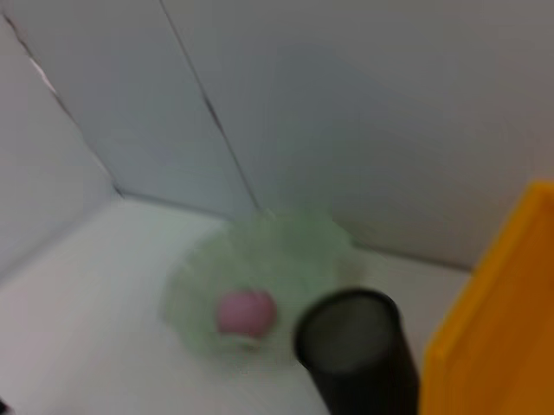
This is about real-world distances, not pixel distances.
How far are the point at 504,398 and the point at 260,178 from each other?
0.371m

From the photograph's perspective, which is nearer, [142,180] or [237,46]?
[237,46]

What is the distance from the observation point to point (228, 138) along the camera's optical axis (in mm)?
644

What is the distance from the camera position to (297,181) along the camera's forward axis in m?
0.613

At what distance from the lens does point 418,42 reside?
15.60 inches

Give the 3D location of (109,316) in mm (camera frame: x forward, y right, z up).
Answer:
(670, -220, -136)

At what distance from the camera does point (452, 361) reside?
34.1 centimetres

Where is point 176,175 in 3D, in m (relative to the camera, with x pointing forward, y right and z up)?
(0.803, -0.164, 0.052)

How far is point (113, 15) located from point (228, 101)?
0.177 metres

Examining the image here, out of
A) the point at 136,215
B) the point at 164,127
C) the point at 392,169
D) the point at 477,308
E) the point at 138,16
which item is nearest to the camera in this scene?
the point at 477,308

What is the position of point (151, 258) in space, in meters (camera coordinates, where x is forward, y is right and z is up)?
(0.747, -0.187, -0.071)

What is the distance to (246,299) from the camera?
20.91 inches

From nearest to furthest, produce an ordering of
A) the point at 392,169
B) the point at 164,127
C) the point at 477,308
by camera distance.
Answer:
the point at 477,308 < the point at 392,169 < the point at 164,127

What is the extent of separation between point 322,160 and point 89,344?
1.172ft

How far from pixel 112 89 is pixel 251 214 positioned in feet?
0.873

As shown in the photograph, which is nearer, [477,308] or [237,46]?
[477,308]

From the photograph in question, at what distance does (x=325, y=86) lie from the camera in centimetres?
48.4

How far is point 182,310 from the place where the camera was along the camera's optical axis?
564 mm

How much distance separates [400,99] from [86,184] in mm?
686

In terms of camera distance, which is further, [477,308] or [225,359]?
[225,359]

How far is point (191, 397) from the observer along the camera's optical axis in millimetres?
514

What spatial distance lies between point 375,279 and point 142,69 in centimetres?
38.6

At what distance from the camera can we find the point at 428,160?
468mm
